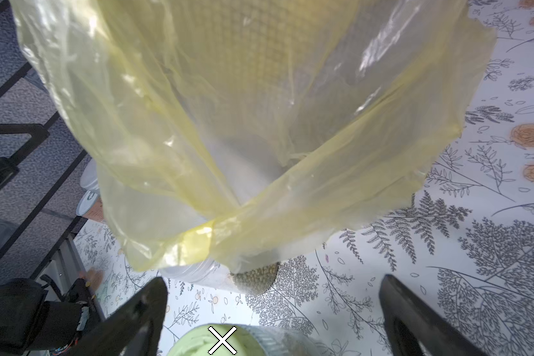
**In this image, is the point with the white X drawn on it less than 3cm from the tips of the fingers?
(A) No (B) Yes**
A

